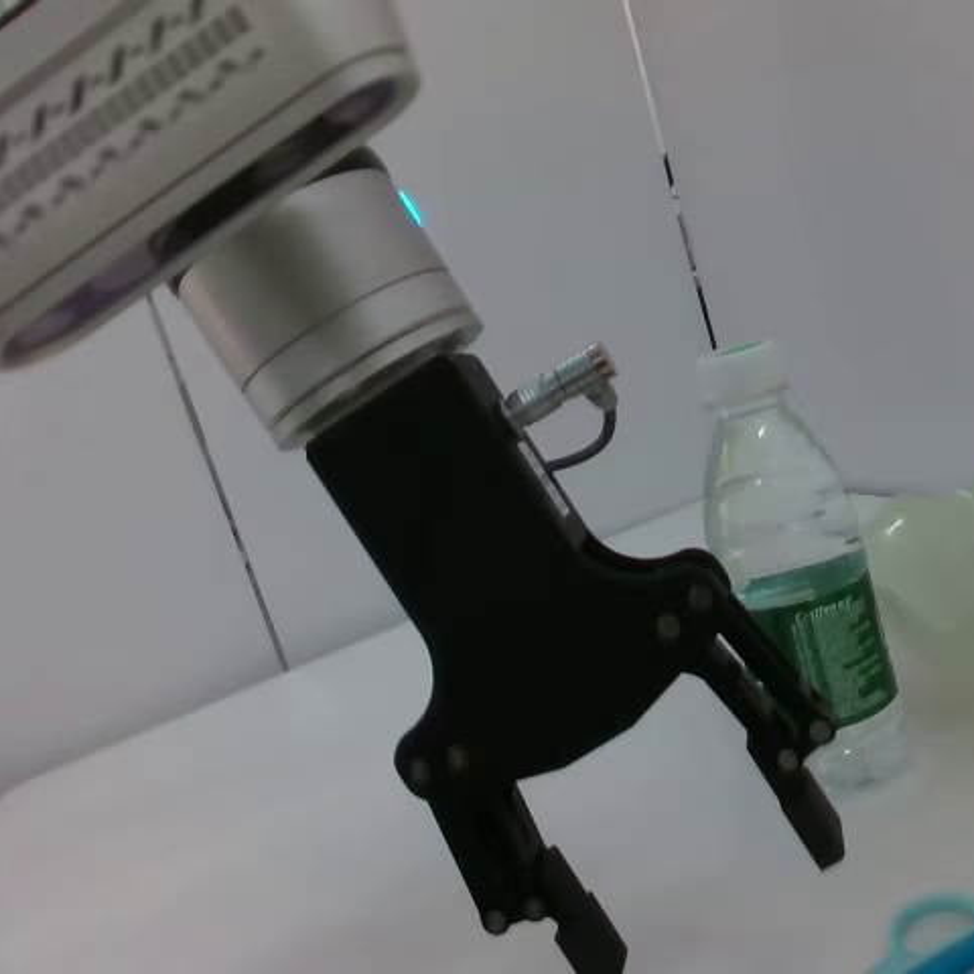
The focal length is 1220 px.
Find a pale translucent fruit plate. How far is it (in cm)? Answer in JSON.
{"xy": [950, 557], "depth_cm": 63.4}
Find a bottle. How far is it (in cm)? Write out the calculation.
Position in the image: (784, 536)
Edges: (706, 355), (888, 778)
Span in the image = sqrt((888 - 706)^2 + (778 - 355)^2) = 460 px
Actual span ≈ 18.1 cm
Depth = focal length * actual span / span in the image = 1220 * 18.1 / 460 = 48.0 cm
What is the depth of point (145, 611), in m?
0.842
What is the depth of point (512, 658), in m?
0.277
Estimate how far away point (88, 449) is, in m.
0.814
